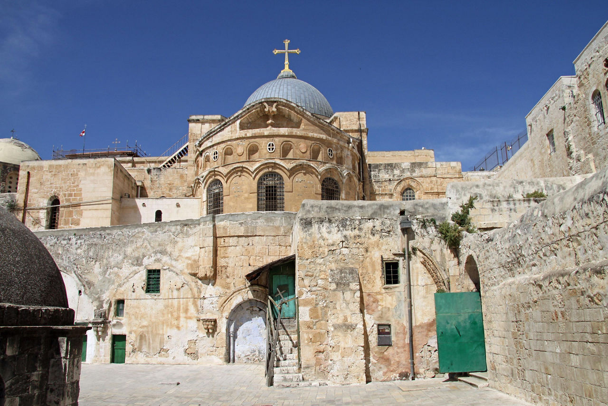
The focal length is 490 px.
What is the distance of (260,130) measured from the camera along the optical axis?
20031mm

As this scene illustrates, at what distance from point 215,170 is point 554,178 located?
501 inches

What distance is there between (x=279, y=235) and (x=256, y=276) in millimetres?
1468

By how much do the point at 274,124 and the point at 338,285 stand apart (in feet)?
34.9

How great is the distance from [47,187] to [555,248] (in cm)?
2095

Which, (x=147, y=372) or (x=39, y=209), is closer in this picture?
(x=147, y=372)

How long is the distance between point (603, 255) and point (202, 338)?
37.3 feet

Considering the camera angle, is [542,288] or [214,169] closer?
[542,288]

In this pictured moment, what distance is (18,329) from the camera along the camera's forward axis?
5.63m

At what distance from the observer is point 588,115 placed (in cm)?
1504

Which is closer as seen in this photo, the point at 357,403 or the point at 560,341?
the point at 560,341

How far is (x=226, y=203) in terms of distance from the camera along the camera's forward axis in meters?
19.7

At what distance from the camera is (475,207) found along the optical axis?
12055mm

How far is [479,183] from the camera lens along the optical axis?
12.2 metres

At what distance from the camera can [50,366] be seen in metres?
6.13

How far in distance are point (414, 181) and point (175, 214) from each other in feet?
37.9

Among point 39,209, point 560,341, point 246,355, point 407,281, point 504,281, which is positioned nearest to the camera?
point 560,341

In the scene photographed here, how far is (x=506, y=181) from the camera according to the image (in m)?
12.5

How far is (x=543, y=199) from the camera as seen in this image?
1208 cm

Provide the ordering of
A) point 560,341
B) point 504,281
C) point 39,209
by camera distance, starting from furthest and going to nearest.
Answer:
point 39,209, point 504,281, point 560,341

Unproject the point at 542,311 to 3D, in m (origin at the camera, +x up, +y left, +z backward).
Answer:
(-1.79, -3.95, -8.12)

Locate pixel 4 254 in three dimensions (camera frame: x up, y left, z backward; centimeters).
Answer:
(-62, 366, -599)

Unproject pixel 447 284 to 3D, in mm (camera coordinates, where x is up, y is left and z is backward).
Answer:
(-2013, -3539, -12109)
